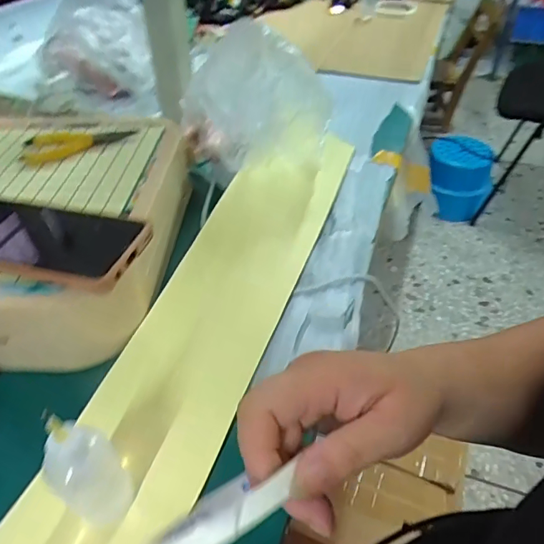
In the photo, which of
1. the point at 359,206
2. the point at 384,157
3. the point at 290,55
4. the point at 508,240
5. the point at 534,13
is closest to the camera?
the point at 290,55

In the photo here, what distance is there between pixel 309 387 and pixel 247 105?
353 mm

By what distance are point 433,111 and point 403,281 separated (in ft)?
2.780

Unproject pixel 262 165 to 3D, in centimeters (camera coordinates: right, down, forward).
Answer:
(-1.0, -11.4, 49.5)

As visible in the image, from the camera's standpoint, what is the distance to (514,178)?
6.031 feet

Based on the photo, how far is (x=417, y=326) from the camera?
4.356 ft

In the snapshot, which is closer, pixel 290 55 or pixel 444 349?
pixel 444 349

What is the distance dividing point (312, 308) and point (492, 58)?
2045 millimetres

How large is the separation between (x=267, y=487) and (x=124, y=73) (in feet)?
2.086

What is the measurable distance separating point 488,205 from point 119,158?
5.108 feet

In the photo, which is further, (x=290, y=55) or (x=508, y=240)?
(x=508, y=240)

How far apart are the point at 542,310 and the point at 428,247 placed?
388 millimetres

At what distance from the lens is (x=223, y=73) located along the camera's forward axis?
0.482 m

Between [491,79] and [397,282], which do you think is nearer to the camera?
[397,282]

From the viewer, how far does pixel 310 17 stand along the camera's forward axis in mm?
942

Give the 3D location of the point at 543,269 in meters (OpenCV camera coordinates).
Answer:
(0.870, -0.007, 1.486)

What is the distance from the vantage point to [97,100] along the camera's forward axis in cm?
70.1

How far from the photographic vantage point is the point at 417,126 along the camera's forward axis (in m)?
0.700

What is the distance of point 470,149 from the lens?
1.584 metres

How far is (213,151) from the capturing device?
51.9 cm

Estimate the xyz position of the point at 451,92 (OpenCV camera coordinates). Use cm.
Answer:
(72.5, -72.7, 187.5)

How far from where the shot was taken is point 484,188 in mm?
1635

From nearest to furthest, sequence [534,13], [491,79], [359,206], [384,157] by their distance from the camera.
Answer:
[359,206] < [384,157] < [534,13] < [491,79]
